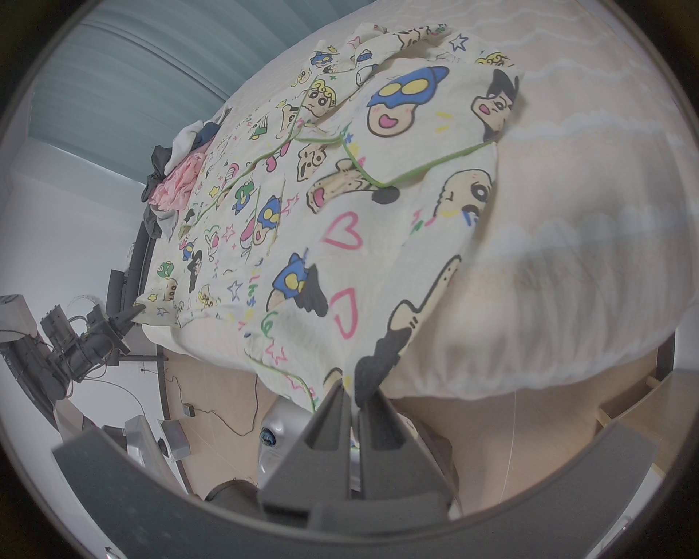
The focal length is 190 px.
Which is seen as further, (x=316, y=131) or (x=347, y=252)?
(x=316, y=131)

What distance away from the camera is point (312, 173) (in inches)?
5.76

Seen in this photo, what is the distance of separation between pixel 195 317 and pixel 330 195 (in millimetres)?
257

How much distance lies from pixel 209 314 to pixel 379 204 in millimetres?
227

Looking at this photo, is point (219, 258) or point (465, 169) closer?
point (465, 169)

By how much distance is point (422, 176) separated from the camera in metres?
0.098

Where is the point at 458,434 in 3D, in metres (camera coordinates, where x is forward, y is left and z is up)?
(0.364, -0.288, -0.407)

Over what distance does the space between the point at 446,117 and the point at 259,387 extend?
98.4 centimetres

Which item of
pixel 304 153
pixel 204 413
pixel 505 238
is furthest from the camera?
pixel 204 413

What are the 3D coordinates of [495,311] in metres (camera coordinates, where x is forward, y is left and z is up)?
(0.078, -0.072, -0.016)

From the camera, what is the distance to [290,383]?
13.2 cm

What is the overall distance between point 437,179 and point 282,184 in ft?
0.473

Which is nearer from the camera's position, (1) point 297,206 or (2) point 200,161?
(1) point 297,206

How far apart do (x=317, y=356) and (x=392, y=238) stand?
3.05 inches

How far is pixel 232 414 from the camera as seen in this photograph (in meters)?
0.793

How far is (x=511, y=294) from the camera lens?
0.074 metres

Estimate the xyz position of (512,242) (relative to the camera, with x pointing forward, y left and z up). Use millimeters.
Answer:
(76, -83, 19)

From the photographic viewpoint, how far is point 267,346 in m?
0.136

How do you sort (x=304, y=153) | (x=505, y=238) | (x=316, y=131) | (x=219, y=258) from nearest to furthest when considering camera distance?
(x=505, y=238) → (x=316, y=131) → (x=304, y=153) → (x=219, y=258)

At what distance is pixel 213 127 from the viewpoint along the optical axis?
1.511 ft

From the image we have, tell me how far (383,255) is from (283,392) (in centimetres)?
14.5

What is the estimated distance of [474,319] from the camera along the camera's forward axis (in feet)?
0.267

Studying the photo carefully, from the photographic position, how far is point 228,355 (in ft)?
0.618
